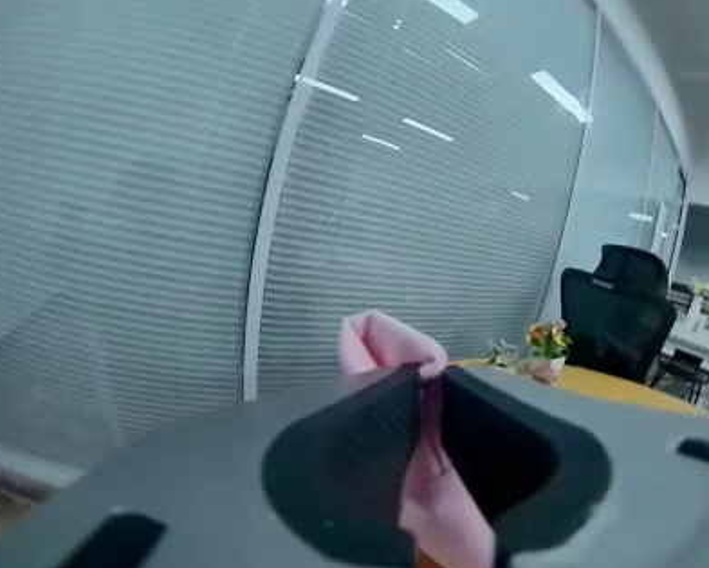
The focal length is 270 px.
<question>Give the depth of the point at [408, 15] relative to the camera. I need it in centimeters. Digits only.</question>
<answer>48.5</answer>
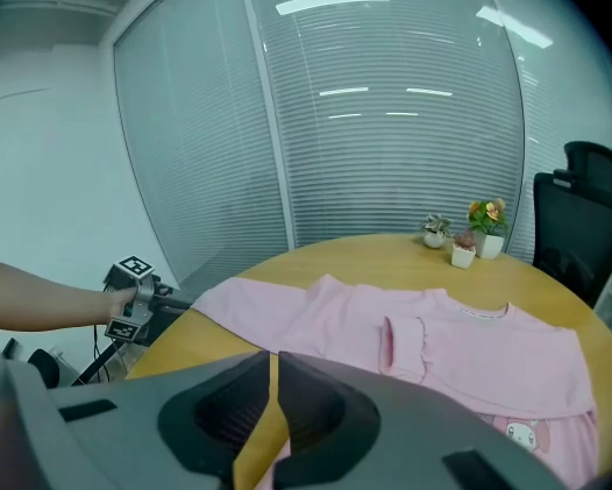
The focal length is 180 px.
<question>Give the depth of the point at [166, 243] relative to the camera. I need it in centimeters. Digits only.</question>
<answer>108.1</answer>
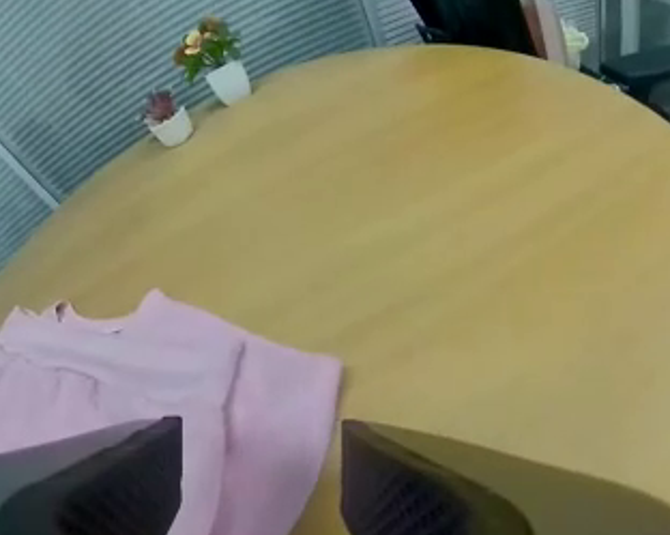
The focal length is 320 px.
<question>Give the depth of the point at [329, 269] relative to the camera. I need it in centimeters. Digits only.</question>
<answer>20.5</answer>
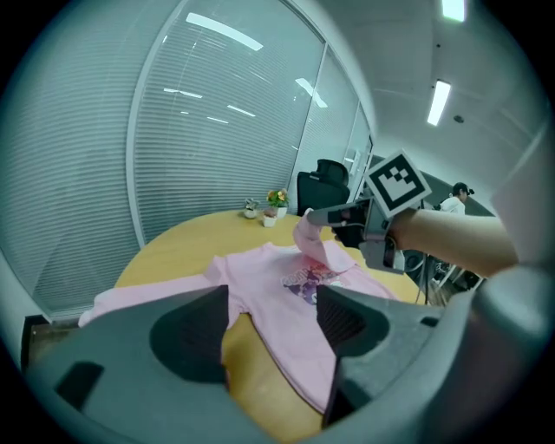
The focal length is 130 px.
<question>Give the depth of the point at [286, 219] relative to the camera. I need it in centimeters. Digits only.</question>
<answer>70.4</answer>
